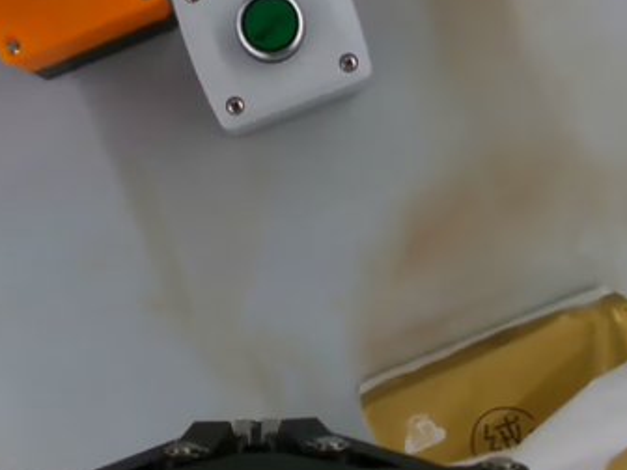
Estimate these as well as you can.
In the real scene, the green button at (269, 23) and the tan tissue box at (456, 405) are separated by 197 millimeters, point to point.
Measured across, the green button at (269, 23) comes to 26 millimeters.
